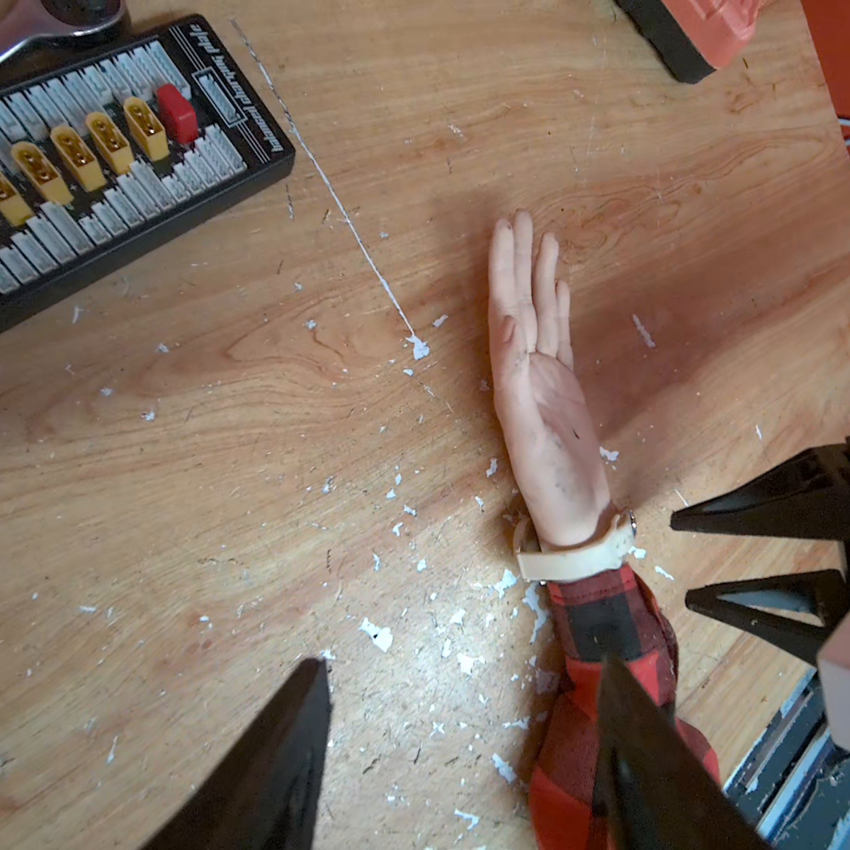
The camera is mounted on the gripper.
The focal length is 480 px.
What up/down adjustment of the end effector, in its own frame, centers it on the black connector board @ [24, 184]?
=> 78 mm up
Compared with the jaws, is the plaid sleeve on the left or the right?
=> right
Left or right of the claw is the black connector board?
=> left
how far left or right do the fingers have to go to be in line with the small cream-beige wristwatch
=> 57 mm right
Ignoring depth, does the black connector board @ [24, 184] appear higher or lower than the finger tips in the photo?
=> higher
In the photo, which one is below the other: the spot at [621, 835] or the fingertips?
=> the spot at [621, 835]
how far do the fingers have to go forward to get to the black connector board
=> 136 mm
